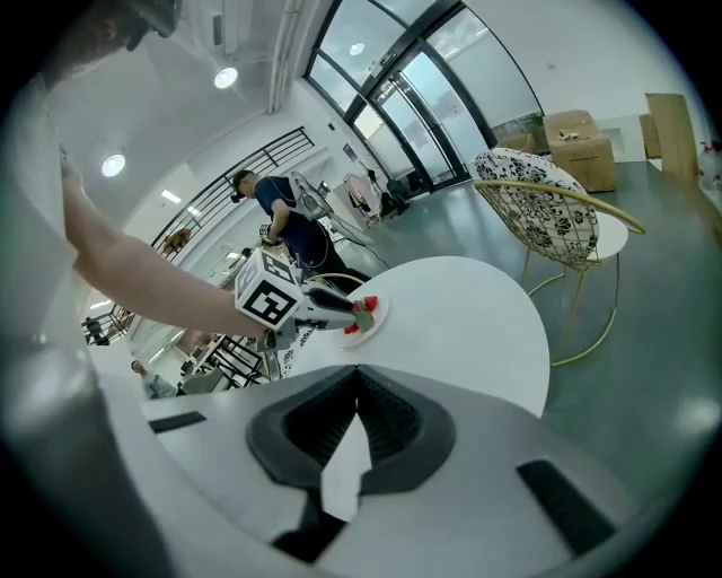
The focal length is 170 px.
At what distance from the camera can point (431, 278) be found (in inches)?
13.23

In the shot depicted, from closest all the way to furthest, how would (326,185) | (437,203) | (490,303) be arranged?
(490,303) → (437,203) → (326,185)

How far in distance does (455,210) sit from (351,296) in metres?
2.622

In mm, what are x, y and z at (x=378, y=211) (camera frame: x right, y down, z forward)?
(473, -1954, 4222)

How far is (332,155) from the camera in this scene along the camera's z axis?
417.3 centimetres

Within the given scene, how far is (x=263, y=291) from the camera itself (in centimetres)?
19.2

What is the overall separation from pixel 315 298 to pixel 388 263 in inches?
88.52

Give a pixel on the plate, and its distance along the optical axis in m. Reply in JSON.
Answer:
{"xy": [376, 321], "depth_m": 0.334}

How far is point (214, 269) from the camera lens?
354.0 cm

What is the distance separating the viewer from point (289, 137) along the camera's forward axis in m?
3.787

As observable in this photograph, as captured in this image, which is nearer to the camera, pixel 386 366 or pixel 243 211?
pixel 386 366

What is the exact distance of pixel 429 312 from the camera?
10.74 inches

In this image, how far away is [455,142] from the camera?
2313 mm

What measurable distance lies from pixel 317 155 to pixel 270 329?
18.410 ft

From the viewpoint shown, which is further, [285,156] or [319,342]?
[285,156]

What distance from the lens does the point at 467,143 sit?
2176 mm

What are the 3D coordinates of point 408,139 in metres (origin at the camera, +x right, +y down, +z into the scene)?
(1.030, -3.120, 2.875)

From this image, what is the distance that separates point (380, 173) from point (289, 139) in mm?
2908
